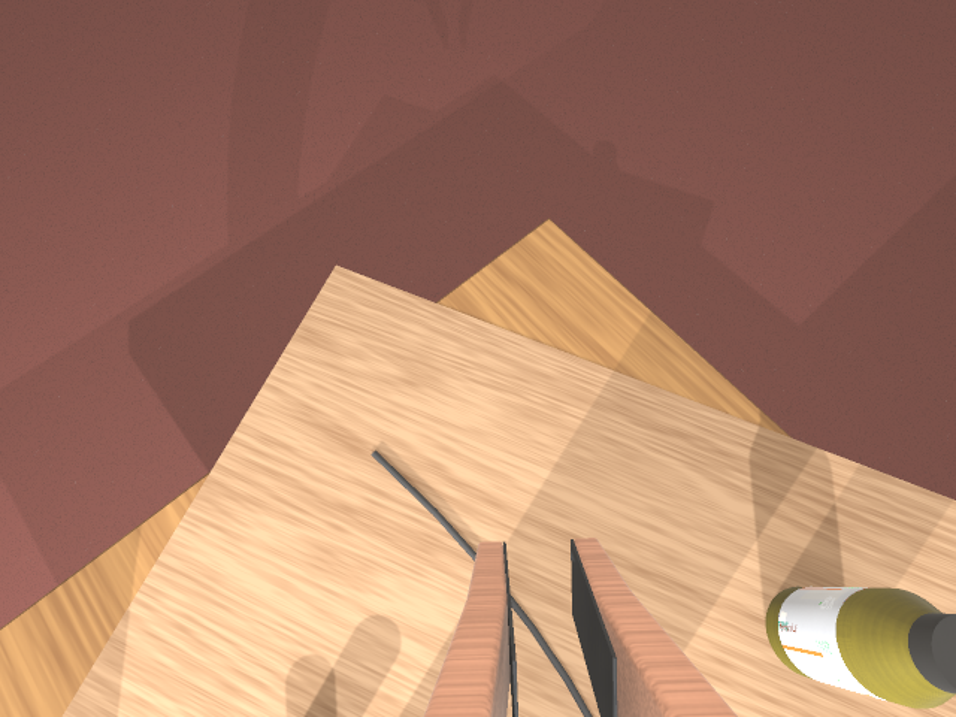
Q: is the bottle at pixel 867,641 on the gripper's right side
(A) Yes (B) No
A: A
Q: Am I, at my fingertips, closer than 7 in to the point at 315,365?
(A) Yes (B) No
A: B
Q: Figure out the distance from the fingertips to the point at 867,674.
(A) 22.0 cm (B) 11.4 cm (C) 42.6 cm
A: A
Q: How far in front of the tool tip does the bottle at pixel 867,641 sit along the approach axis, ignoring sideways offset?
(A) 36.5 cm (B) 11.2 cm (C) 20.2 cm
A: B
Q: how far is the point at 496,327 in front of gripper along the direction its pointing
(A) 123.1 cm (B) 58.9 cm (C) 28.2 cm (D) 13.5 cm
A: C
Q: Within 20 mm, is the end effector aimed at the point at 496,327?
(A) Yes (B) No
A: B
